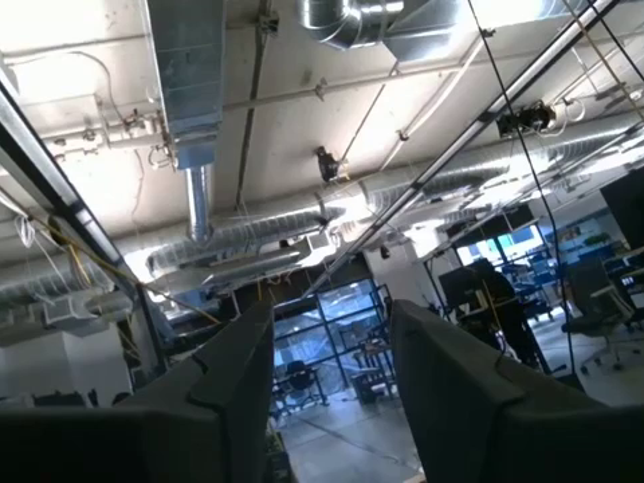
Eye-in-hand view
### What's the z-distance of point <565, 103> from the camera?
4.25 m

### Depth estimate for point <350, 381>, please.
4.98 m

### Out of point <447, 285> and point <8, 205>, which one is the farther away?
point <447, 285>

